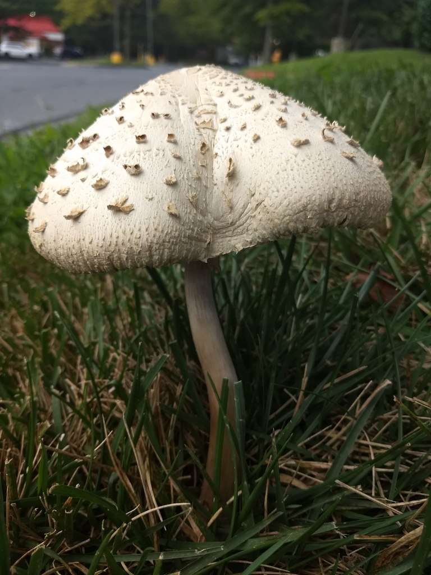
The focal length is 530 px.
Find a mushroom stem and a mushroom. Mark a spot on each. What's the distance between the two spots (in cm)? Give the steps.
Mushroom stem: at (211, 366), depth ≈ 26.1 cm
Mushroom: at (205, 200), depth ≈ 21.7 cm
Difference in the image plane ≈ 7.5 cm
Depth difference = 26.1 − 21.7 = 4.4 cm
Straight-line distance = √(difference in the image plane² + depth difference²) = √(7.5² + 4.4²) = 8.7 cm
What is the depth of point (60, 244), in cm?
21.3
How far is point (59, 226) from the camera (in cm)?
21.3
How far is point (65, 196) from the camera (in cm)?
21.8
